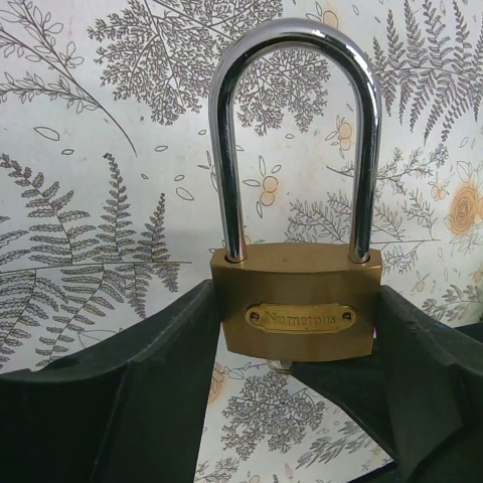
[request] At what distance from the camera does the brass padlock appear? Report lengths in cm. Answer in a sentence.
[reply] I'd say 13.4 cm.
[request] How wide do my fingers need to spread to hold the brass padlock? Report lengths in cm. Tell me briefly.
[reply] 4.7 cm
[request] Work out how long the brass padlock is. Report lengths in cm. Tell me briefly.
[reply] About 11.0 cm.
